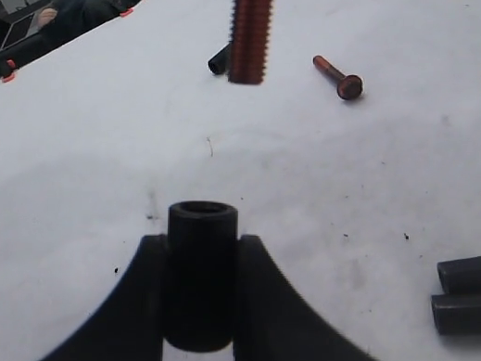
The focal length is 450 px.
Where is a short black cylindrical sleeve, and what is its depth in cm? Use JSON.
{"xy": [201, 274], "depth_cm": 10.5}
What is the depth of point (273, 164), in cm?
33.6
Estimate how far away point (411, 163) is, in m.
0.296
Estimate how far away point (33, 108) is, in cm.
54.4
